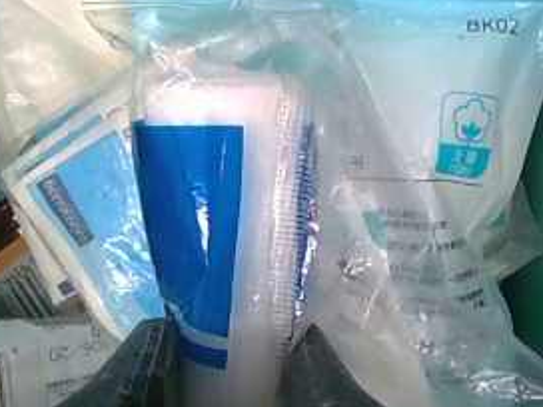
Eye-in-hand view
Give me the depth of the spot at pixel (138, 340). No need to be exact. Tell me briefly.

Looks like 129 mm.

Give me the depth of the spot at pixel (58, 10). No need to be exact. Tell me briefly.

Looks like 175 mm.

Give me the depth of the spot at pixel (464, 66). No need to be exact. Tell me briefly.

Looks like 153 mm.

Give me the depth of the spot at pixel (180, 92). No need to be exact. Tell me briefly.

Looks like 136 mm.

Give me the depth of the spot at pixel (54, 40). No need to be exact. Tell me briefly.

Looks like 175 mm.

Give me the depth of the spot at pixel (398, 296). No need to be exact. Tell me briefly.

Looks like 152 mm.

